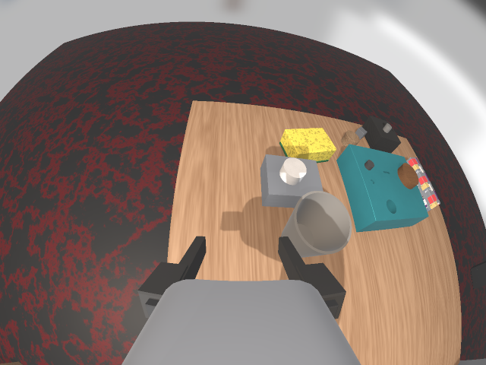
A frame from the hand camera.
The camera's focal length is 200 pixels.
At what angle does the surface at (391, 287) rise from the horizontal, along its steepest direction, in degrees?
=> 0
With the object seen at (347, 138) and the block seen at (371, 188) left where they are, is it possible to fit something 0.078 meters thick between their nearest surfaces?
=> No.
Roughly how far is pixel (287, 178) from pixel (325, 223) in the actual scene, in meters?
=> 0.083
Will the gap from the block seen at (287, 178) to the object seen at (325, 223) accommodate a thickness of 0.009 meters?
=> Yes.
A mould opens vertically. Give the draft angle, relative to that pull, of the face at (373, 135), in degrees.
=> 0
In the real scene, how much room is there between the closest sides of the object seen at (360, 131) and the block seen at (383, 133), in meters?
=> 0.009
